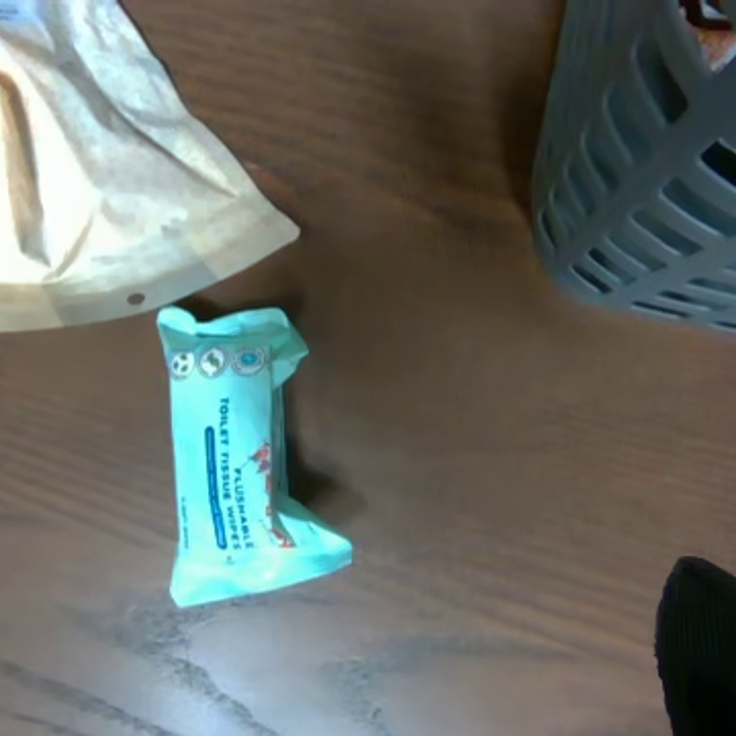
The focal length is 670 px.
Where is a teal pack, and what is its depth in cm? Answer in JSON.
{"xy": [236, 452], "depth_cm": 26.3}
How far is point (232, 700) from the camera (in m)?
0.30
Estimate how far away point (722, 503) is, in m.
0.29
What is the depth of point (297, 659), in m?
0.30
